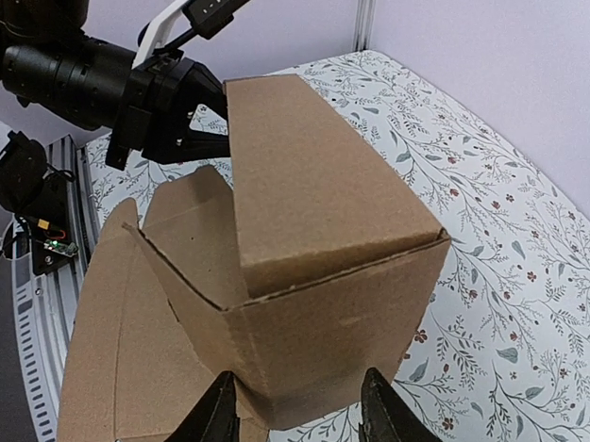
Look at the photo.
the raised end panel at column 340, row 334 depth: 0.081 meters
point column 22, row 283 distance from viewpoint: 0.335 meters
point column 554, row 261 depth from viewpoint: 0.372 meters
